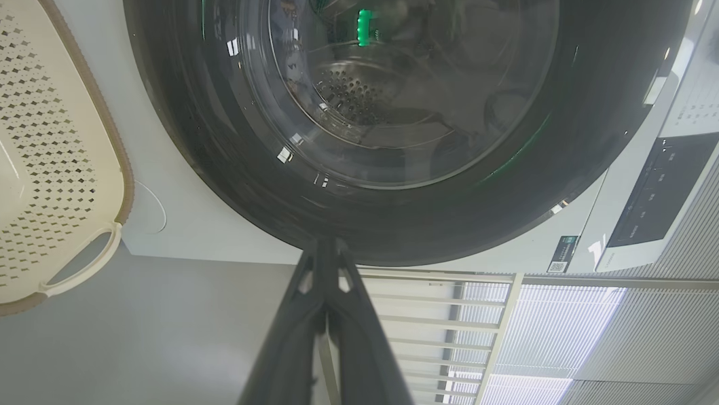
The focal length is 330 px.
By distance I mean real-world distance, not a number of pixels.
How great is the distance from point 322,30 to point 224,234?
0.990 feet

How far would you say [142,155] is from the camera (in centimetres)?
39.6

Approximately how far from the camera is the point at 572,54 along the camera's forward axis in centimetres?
28.4

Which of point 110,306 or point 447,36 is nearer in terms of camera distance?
point 447,36

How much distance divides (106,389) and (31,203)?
31.4 cm

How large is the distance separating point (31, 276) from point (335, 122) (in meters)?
0.328

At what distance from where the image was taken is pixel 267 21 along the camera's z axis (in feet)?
1.008

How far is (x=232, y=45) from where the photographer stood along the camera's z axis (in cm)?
30.2

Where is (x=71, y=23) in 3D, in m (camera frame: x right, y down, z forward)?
(-0.297, -0.185, 0.303)

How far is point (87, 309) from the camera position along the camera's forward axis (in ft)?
1.440

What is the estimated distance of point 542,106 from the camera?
312mm

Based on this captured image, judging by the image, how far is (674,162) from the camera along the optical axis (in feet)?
1.183

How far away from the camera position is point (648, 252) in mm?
433

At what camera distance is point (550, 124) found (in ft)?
1.030

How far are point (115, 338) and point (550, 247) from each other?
637mm

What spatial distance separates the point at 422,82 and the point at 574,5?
136 millimetres

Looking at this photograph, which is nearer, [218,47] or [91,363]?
[218,47]

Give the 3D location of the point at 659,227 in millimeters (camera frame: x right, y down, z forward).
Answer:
(362, 31, 411)

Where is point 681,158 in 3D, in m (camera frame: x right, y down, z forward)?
(0.344, -0.047, 0.359)

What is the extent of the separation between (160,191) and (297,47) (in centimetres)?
27.1
